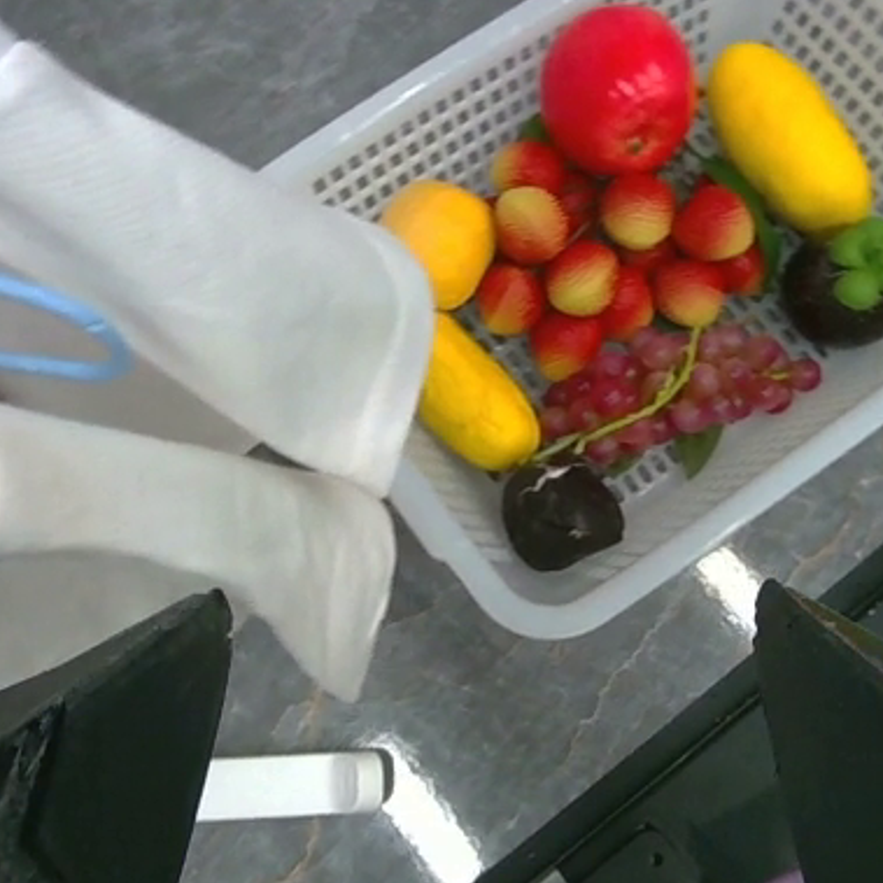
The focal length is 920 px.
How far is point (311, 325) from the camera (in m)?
0.21
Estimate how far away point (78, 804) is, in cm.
9.6
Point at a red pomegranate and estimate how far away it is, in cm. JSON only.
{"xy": [616, 73], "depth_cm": 43.0}
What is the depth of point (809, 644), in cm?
12.2
